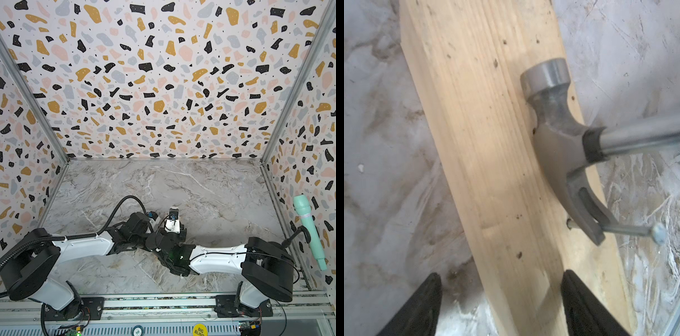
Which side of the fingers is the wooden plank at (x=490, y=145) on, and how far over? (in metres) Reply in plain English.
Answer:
Centering the tool tip on the wooden plank at (x=490, y=145) calls for a sideways translation of 0.004 m to the left.
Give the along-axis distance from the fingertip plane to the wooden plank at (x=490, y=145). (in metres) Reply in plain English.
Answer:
Only counting the approach direction, the wooden plank at (x=490, y=145) is forward of the fingertip plane by 0.020 m.
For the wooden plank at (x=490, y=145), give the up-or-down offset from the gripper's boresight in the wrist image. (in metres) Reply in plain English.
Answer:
Viewed through the wrist-mounted camera, the wooden plank at (x=490, y=145) is displaced vertically from the gripper's boresight by 0.060 m up.
